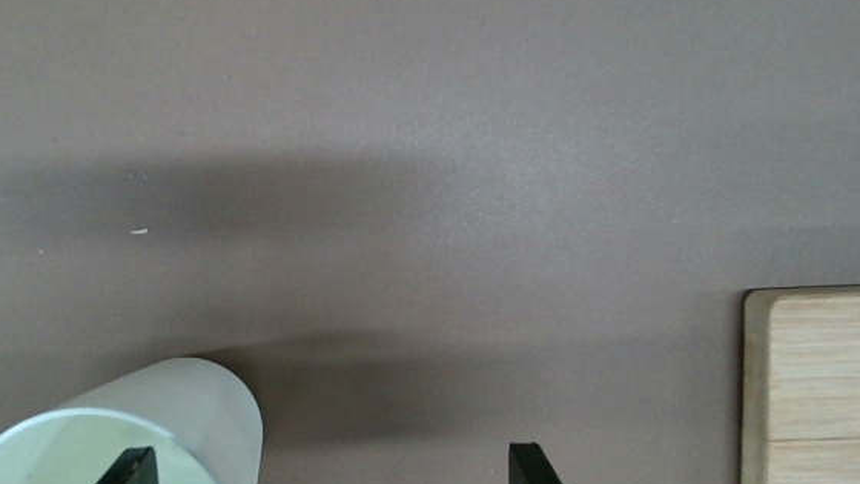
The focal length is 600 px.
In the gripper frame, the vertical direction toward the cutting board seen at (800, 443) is down.
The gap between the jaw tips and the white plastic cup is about 4.4 centimeters.
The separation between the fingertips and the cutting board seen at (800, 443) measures 17.5 centimeters.
